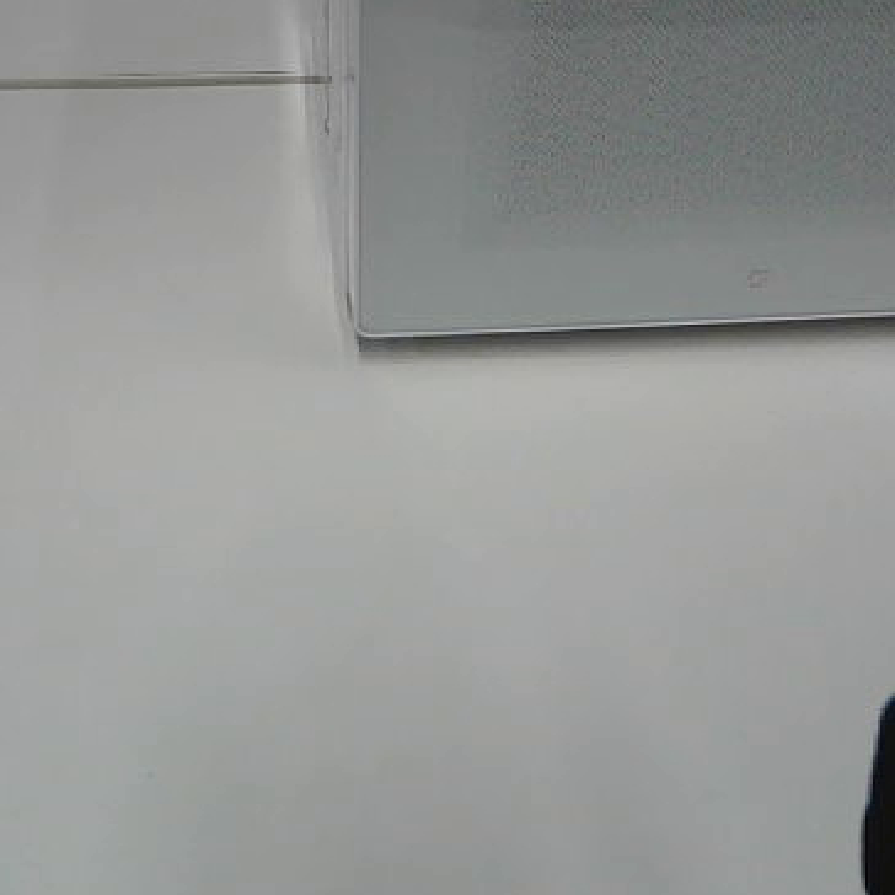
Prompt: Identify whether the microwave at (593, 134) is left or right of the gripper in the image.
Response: right

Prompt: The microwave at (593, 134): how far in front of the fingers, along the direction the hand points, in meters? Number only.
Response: 0.342

